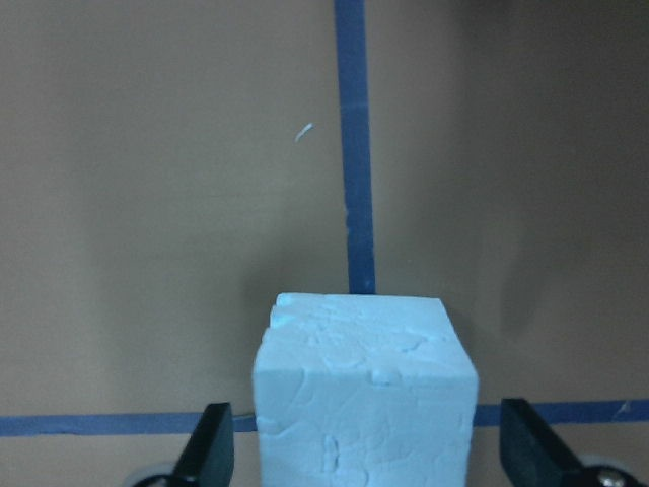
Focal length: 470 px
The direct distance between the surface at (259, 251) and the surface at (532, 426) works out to 4.1 inches.
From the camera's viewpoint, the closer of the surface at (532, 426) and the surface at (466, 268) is the surface at (532, 426).
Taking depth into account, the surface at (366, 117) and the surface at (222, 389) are 4.7 inches apart.
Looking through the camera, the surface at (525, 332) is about 7.0 inches away.
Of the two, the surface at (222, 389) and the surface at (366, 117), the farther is the surface at (222, 389).
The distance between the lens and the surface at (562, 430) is 7.3 inches.
